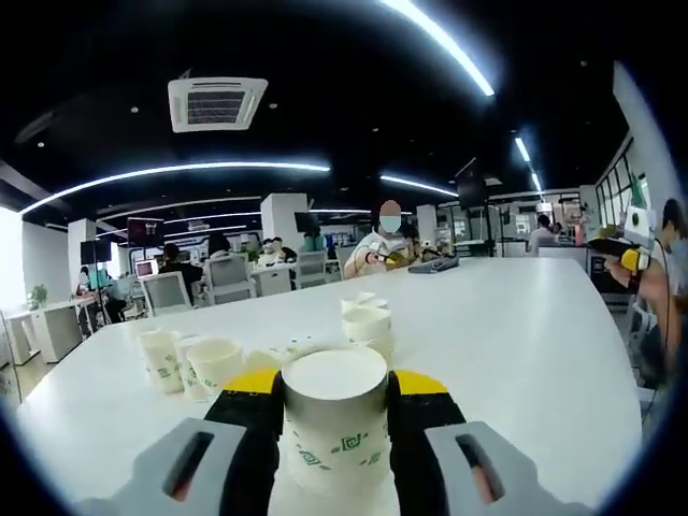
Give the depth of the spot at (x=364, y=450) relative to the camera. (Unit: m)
around 0.089 m
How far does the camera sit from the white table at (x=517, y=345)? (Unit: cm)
around 28.2 cm
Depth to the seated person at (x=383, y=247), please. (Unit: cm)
around 148.3 cm
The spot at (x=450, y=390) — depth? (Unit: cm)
around 23.0 cm
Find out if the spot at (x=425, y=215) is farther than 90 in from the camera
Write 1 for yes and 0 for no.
1
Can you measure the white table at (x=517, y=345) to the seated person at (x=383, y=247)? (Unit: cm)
around 123.2 cm
